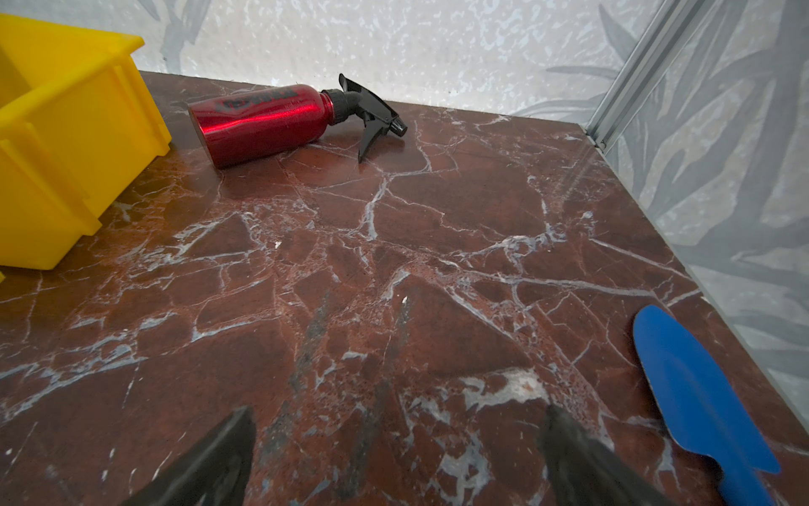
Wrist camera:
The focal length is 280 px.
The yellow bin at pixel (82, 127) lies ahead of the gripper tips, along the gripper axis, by 13.8 centimeters.
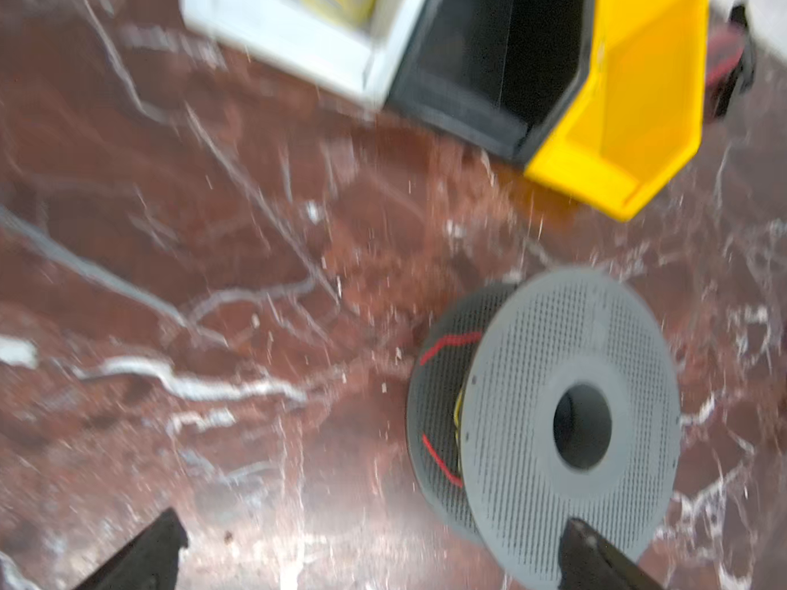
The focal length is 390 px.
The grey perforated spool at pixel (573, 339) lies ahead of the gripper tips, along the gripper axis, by 15.9 centimeters.
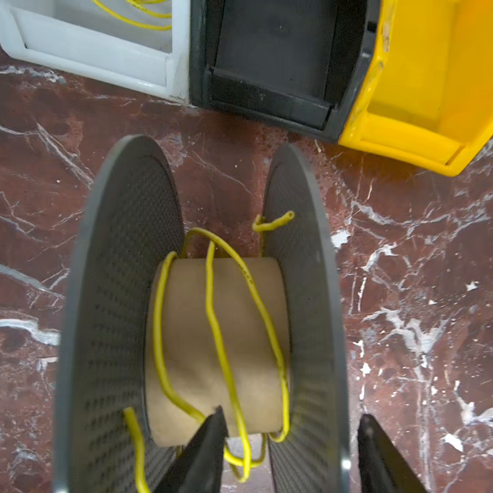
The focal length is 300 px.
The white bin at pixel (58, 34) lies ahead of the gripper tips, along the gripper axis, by 17.8 centimeters.
